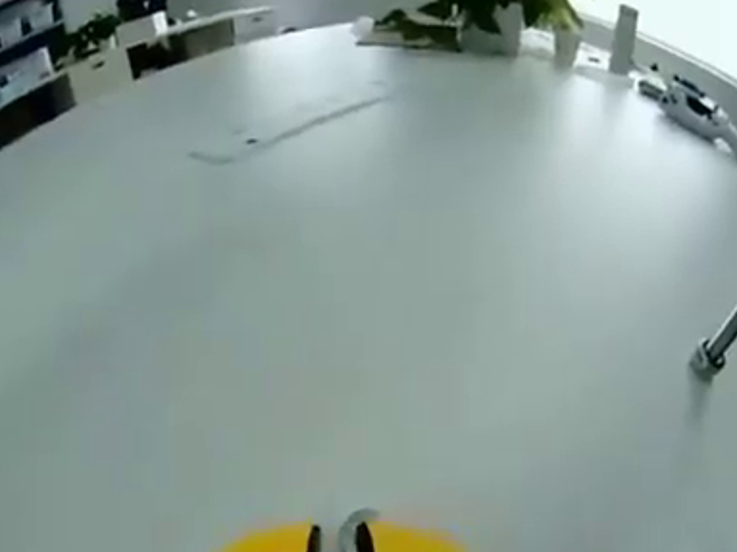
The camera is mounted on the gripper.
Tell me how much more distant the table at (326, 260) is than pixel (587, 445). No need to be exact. 8 cm.
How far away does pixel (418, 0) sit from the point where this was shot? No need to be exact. 67 cm.
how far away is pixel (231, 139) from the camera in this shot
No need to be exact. 35 cm.
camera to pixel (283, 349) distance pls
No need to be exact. 17 cm.
